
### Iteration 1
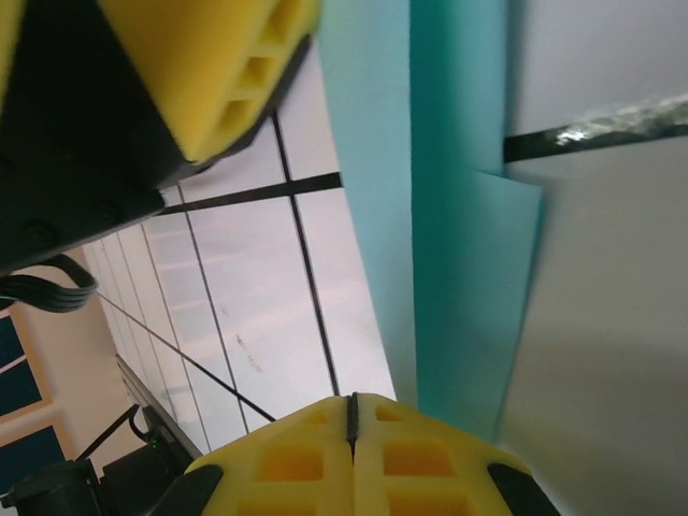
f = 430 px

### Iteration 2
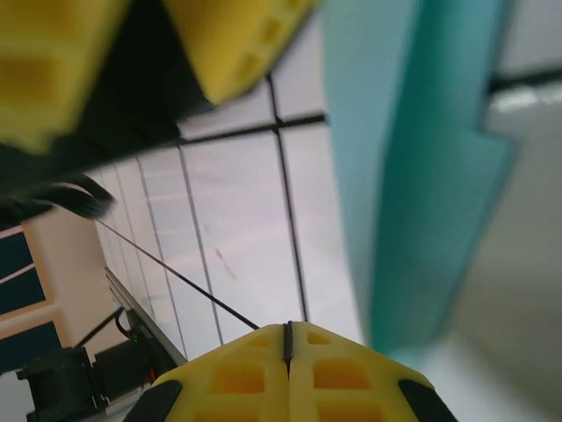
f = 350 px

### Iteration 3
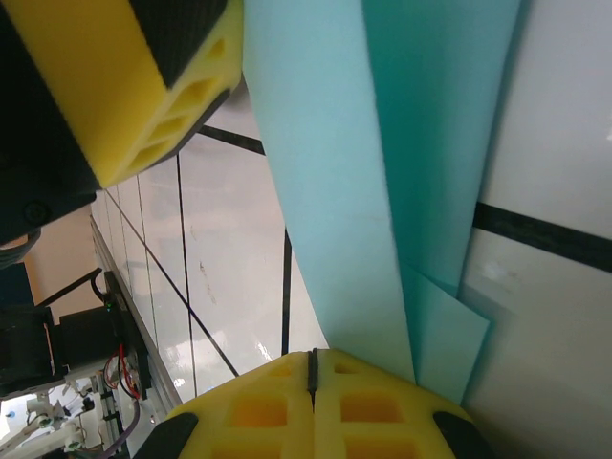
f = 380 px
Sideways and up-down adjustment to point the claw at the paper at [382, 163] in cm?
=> 1.1cm right, 5.5cm up
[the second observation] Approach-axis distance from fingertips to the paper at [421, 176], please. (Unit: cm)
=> about 1.1cm
